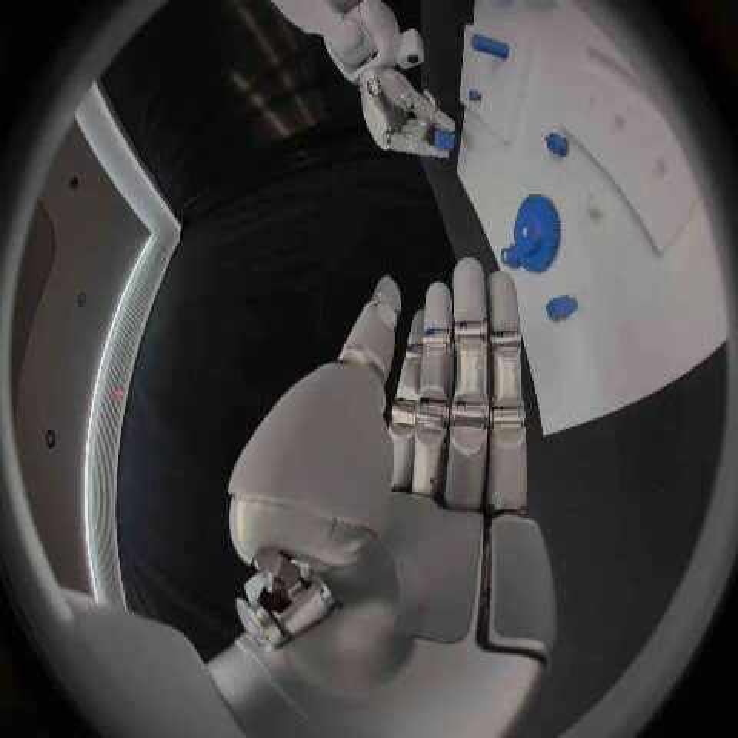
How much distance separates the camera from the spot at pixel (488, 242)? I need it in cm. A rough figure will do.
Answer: Estimated at 19 centimetres.
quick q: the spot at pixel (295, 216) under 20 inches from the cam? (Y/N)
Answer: N
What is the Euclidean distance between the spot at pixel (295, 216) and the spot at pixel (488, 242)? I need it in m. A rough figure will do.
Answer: Looks like 0.96 metres.
